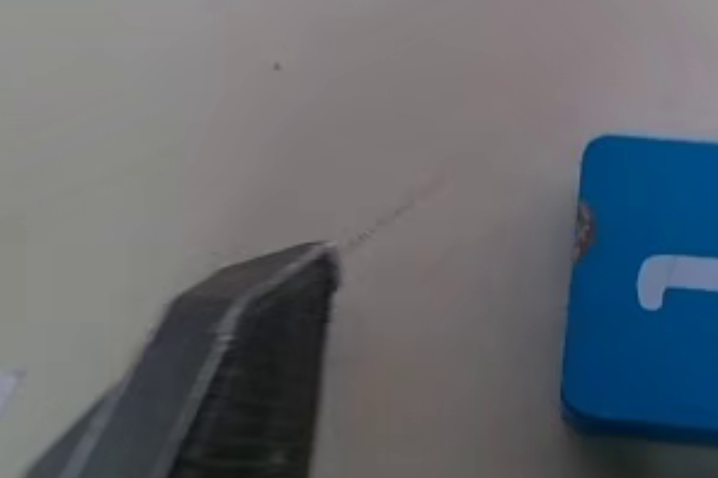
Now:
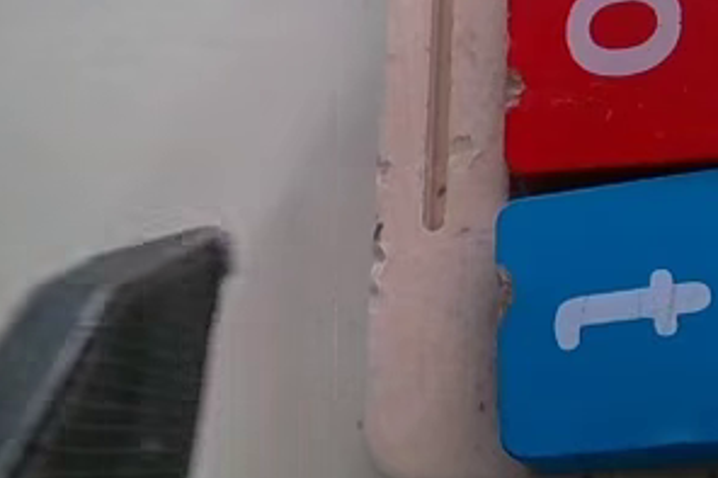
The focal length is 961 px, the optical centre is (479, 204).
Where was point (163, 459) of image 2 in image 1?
on the gripper
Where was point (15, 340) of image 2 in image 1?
on the gripper
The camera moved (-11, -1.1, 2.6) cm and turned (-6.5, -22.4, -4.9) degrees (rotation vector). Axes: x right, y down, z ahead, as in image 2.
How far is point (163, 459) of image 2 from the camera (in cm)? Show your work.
Match in image 1: it moves with the camera, so can't triangulate
Depth ≈ 7.8 cm
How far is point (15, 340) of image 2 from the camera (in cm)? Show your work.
Match in image 1: it moves with the camera, so can't triangulate
Depth ≈ 7.0 cm
